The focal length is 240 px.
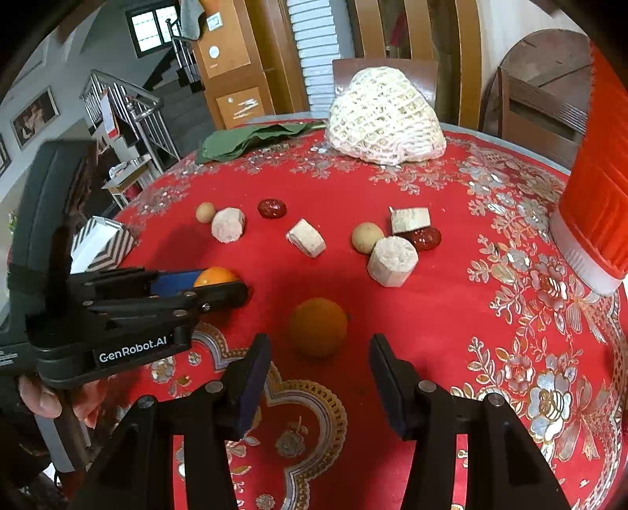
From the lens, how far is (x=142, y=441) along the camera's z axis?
0.043m

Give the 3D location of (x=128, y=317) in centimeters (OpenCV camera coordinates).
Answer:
(-8.3, 1.7, 8.2)

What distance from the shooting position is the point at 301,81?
766 millimetres

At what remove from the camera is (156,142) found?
1.556 m

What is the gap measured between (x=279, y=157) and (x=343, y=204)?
6.68 inches

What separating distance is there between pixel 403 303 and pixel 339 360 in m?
0.058

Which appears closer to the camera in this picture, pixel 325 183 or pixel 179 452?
pixel 179 452

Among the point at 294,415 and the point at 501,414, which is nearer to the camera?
the point at 501,414

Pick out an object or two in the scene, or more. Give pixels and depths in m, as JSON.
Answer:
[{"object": "dull orange", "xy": [318, 332], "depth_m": 0.126}]

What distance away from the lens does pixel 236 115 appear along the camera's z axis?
0.937 m

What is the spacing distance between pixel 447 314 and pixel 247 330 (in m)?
0.138

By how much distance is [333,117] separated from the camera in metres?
0.259

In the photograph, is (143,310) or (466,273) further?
(466,273)

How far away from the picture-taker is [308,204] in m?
0.239

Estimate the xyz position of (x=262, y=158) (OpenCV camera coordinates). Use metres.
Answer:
(-0.084, -0.189, 0.341)

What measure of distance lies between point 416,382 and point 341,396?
0.062 metres

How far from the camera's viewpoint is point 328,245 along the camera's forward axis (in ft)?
0.654

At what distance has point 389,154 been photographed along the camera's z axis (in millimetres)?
250
